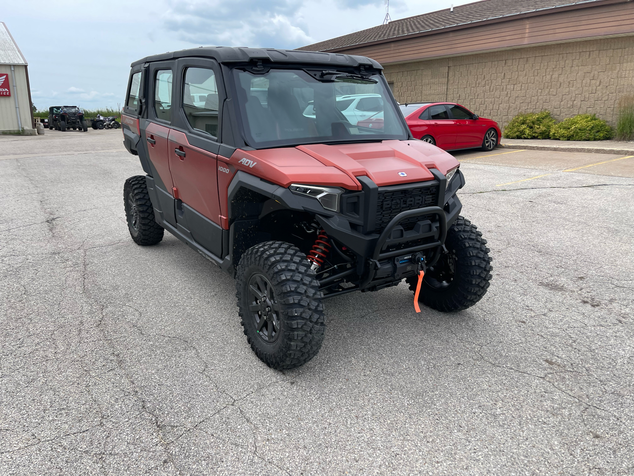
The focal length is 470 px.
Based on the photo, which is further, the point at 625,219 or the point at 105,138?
the point at 105,138

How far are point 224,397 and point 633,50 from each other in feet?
58.8

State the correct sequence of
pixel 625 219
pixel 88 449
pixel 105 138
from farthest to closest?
pixel 105 138, pixel 625 219, pixel 88 449

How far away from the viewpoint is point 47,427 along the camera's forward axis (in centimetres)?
263

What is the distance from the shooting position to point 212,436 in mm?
2576

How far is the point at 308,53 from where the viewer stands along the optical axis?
3824mm

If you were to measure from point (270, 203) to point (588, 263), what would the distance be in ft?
12.4

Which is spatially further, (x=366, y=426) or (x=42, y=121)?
(x=42, y=121)

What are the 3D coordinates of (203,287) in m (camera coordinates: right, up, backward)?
(-1.10, -0.48, -4.61)

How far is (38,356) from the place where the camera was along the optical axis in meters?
3.35

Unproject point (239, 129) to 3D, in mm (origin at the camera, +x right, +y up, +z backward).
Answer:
(-559, 783, -3408)

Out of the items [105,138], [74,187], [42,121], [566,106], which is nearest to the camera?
[74,187]

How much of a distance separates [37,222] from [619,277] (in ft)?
24.6

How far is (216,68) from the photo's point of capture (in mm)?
3578

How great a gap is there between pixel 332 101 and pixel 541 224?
4267 mm

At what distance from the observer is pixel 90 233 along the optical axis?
6.39m

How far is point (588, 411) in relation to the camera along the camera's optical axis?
2791 millimetres

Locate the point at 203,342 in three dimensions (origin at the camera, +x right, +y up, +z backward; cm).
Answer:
(-86, -79, -356)

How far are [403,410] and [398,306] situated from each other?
145 cm

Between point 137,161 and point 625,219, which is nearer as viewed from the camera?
point 625,219

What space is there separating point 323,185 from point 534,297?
258 cm

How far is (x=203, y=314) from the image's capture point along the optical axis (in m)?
4.04

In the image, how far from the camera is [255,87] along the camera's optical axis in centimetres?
355
